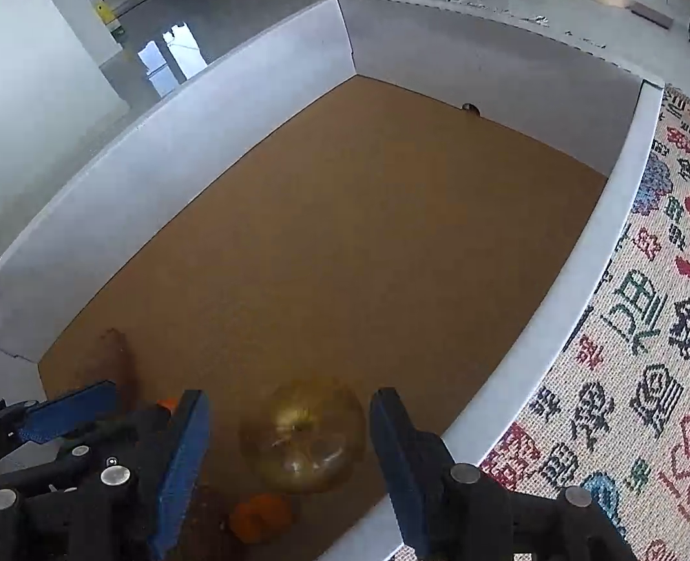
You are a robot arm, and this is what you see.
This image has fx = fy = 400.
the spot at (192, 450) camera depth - 9.0 centimetres
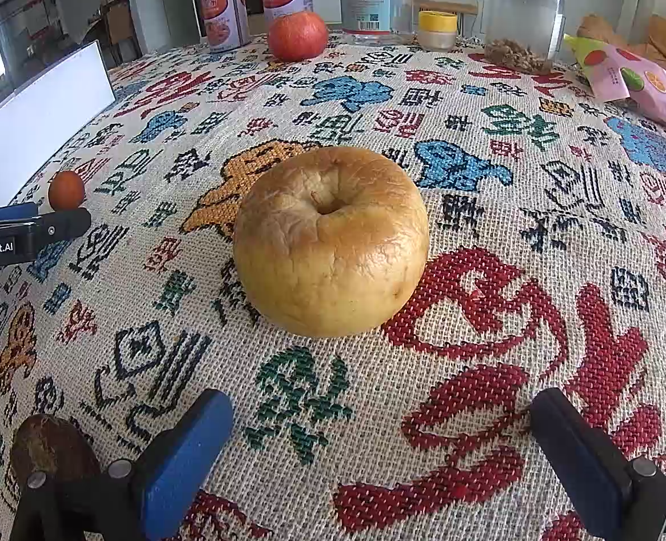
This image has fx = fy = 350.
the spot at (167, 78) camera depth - 39.0 centimetres
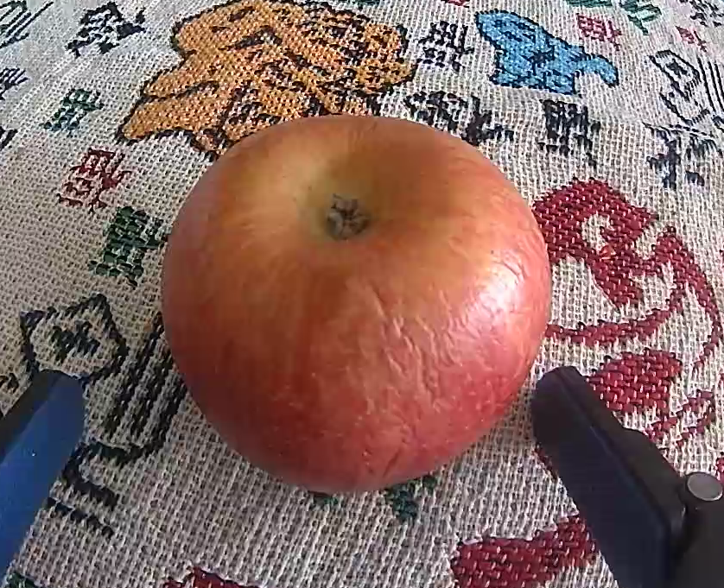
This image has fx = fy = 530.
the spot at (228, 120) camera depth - 15.3 centimetres
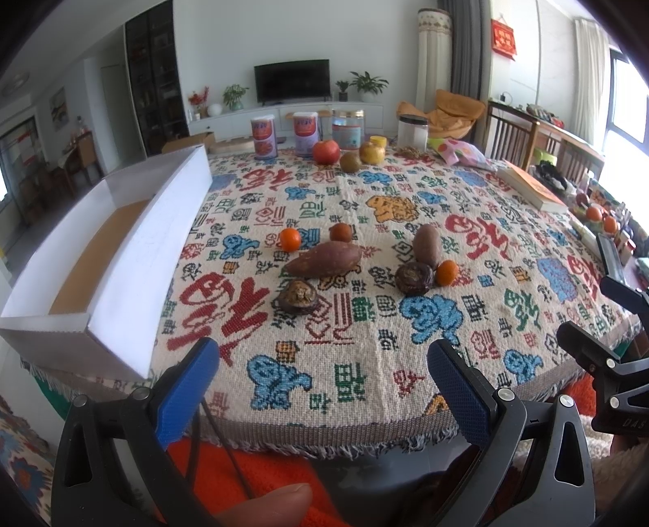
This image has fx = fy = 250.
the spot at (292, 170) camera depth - 56.4 centimetres
